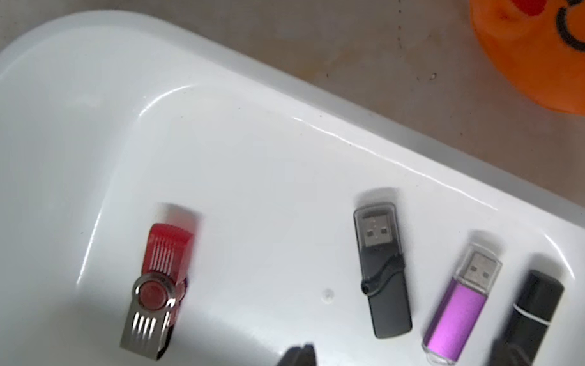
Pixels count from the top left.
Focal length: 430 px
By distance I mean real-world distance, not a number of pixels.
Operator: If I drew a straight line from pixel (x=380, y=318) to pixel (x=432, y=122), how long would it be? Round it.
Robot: ~8 centimetres
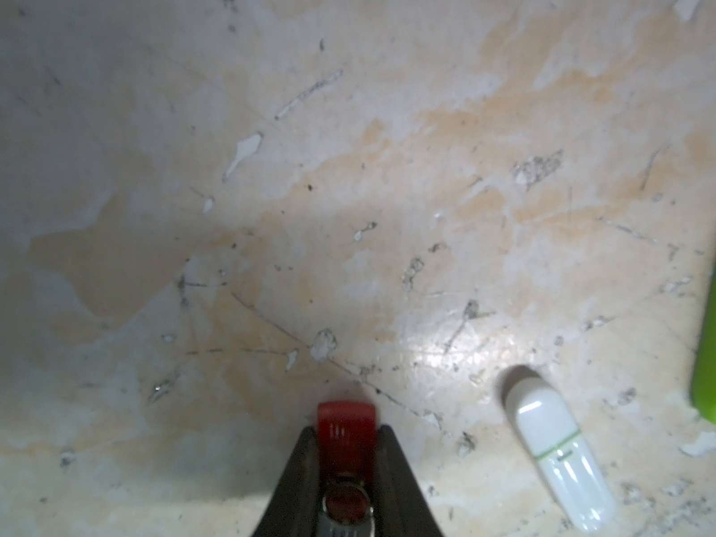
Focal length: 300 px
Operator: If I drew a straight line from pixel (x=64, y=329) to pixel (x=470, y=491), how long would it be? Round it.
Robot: ~13 centimetres
